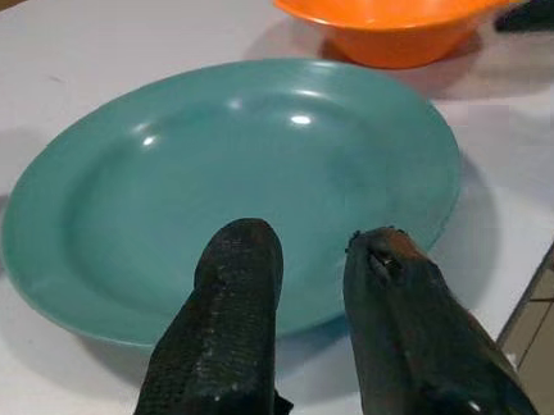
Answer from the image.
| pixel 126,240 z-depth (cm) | 26 |
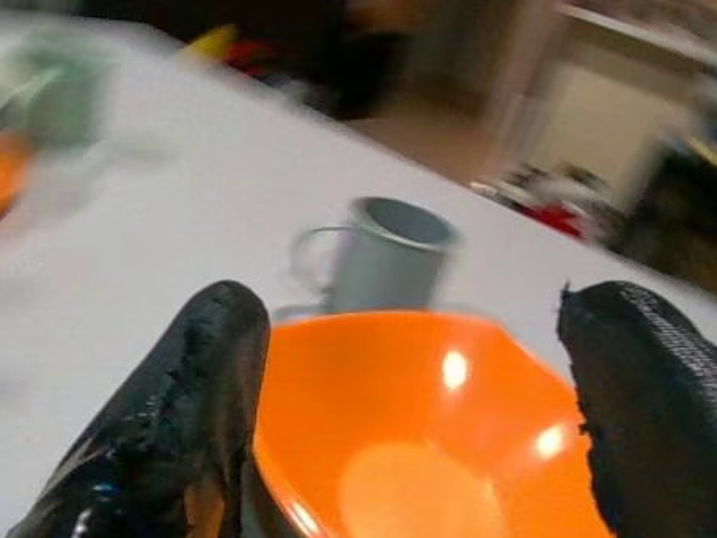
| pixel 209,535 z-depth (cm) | 7 |
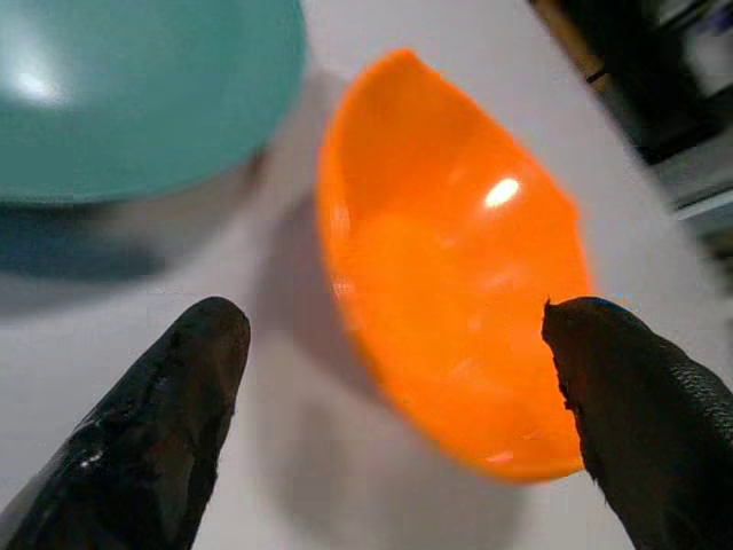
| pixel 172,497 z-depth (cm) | 7 |
